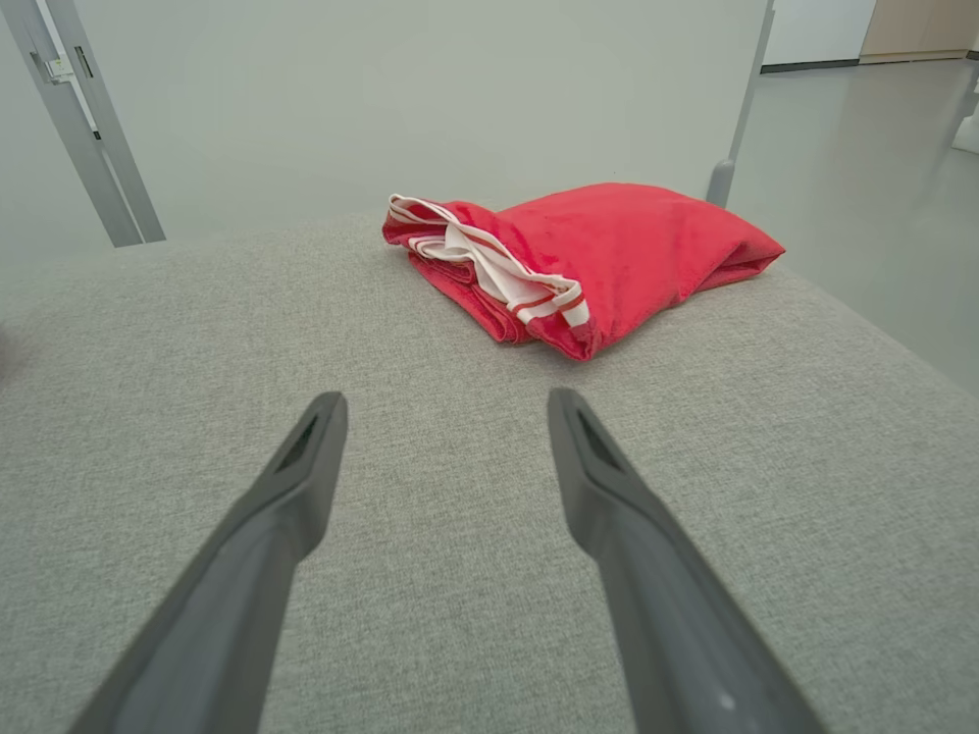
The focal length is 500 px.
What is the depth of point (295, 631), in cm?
16.7
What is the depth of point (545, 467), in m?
0.210
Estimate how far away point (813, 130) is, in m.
2.151
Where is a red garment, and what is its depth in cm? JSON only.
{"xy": [661, 246], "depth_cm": 29.9}
